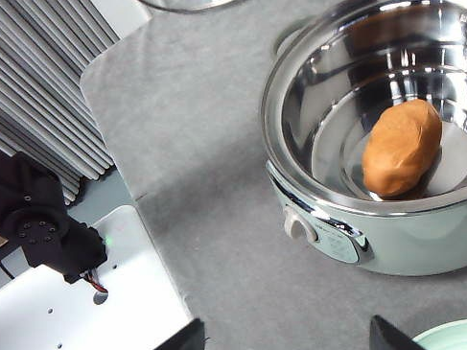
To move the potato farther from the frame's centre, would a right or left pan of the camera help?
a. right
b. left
b
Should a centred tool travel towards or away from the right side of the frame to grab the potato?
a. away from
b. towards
b
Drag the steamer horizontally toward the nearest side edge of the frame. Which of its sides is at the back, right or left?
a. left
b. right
a
